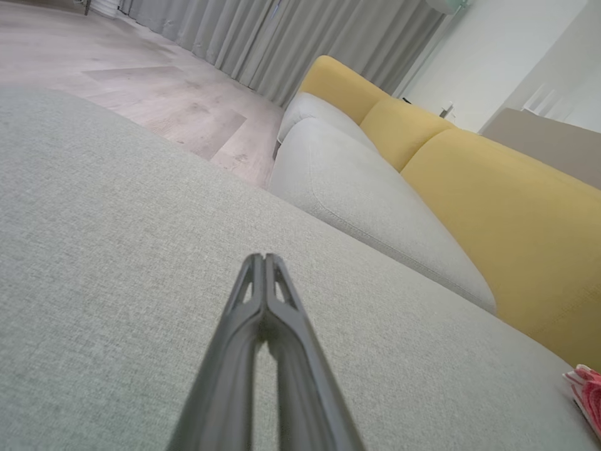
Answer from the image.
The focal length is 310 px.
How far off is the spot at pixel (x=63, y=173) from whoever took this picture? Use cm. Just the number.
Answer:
21.3
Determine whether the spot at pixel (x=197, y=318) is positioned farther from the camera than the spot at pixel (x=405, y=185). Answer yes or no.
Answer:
No
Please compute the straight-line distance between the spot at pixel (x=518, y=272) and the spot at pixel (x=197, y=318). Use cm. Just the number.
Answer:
88.5
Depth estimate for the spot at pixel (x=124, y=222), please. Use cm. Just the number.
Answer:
20.5
